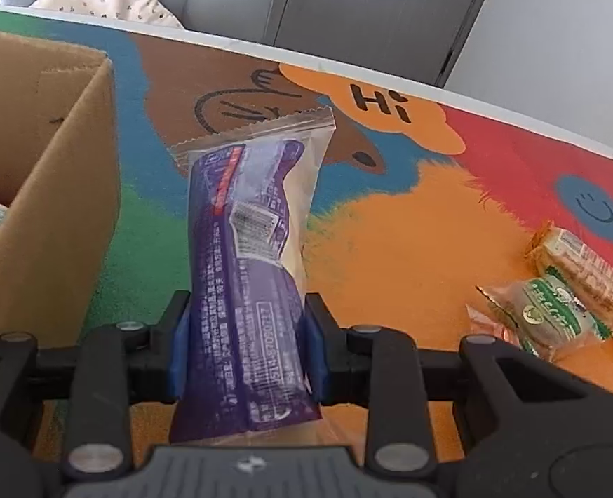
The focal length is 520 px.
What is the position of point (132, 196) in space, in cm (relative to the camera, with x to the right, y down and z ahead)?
(-9.0, -2.6, 25.8)

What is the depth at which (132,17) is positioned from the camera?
679 mm

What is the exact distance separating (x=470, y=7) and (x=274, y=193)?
188.6 centimetres

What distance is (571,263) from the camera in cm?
30.0

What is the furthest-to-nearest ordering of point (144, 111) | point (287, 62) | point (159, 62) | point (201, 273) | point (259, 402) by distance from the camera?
point (287, 62) > point (159, 62) > point (144, 111) > point (201, 273) > point (259, 402)

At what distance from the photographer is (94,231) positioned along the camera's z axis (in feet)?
0.570

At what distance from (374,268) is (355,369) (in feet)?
0.576

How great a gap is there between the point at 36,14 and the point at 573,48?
4.330 feet

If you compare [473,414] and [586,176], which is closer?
[473,414]

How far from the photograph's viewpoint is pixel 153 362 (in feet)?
0.323

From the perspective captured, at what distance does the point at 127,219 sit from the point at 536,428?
0.720 feet

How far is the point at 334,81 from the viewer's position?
1.362ft

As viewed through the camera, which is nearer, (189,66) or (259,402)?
(259,402)

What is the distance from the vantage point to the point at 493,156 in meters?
0.412

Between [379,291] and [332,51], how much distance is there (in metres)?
1.734

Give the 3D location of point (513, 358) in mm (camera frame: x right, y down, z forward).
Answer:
(40, 22, 93)

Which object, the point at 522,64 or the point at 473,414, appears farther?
the point at 522,64

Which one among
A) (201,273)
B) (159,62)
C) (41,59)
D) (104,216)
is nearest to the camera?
(201,273)

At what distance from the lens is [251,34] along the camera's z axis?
0.793m

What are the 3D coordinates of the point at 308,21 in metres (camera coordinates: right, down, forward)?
(0.021, -0.807, 1.741)

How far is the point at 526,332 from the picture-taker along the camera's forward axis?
0.253m

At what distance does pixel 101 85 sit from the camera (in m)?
0.153

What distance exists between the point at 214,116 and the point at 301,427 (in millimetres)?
256
